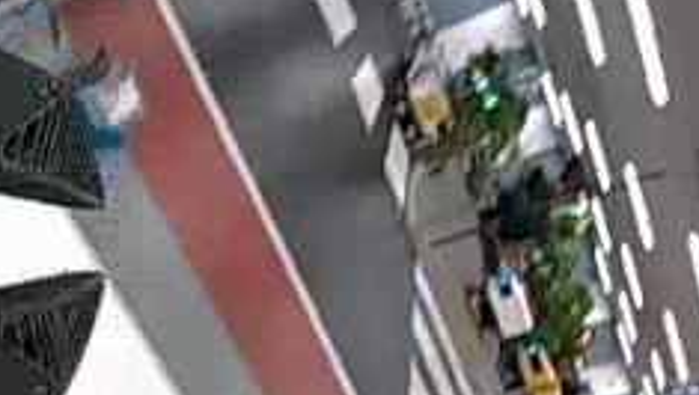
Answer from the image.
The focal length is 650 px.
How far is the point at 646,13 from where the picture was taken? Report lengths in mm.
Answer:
Estimated at 5632 mm.
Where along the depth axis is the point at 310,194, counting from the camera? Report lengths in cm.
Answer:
The point at 310,194 sits about 405.1 cm away.
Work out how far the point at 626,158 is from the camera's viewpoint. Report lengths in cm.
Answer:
822.2 cm, roughly.
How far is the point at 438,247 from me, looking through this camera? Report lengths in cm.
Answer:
Around 771.7 cm.
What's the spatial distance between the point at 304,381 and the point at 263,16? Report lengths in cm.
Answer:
Close to 258.6 cm.
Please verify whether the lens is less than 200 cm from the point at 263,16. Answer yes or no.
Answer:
no
